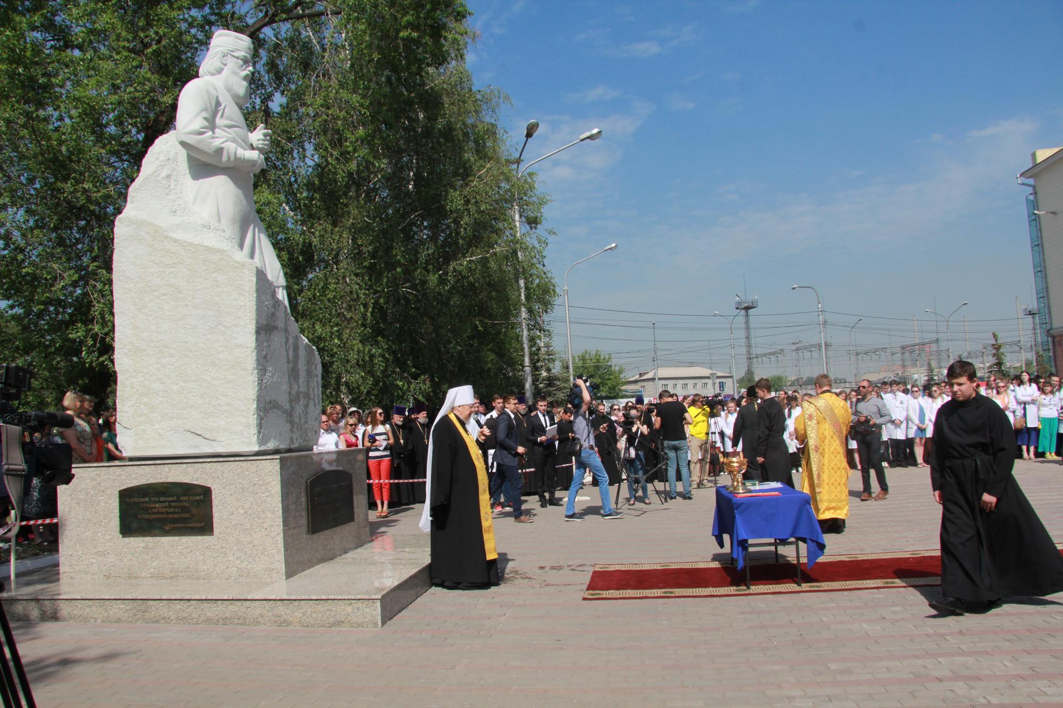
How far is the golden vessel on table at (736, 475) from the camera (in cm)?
768.0
